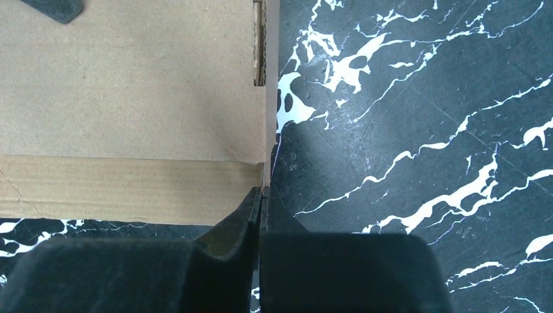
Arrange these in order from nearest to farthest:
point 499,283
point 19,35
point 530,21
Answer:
point 19,35 → point 530,21 → point 499,283

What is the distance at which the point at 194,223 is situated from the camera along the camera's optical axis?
0.544 feet

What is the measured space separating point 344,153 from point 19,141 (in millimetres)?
157

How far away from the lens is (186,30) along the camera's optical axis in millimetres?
105

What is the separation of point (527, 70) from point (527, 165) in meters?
0.053

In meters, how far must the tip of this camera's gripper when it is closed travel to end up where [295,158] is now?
0.031

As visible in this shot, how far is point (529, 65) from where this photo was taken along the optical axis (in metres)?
0.147

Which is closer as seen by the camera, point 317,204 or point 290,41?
point 290,41

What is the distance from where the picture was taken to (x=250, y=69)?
4.22 inches

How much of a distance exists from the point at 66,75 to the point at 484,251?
0.793ft

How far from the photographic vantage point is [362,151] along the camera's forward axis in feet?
0.535

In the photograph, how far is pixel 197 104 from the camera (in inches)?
4.42

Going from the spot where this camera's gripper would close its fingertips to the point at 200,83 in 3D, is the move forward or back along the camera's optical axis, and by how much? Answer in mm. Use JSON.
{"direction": "back", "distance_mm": 39}

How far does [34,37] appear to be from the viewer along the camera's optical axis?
0.356ft

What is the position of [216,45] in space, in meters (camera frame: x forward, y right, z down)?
(0.106, -0.023, -0.043)

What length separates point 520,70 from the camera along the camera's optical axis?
0.485 feet

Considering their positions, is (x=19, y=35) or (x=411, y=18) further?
(x=411, y=18)

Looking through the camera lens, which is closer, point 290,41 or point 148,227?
point 290,41

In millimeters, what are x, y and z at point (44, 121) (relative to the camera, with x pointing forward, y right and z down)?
(118, -98, -16)

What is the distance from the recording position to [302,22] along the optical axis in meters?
0.147

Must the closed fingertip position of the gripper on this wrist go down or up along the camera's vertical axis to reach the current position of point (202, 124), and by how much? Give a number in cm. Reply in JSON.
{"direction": "up", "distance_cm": 3.2}

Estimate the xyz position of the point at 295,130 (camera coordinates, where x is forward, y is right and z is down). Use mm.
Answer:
(162, 10, -17)

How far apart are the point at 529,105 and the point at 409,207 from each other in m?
0.083

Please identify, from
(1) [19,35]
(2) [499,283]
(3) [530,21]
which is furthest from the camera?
(2) [499,283]

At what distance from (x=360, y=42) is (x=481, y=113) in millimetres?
78

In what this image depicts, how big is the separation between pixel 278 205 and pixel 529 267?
0.585ft

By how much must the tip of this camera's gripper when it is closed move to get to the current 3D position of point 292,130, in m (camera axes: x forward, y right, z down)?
(0.013, 0.017, -0.034)
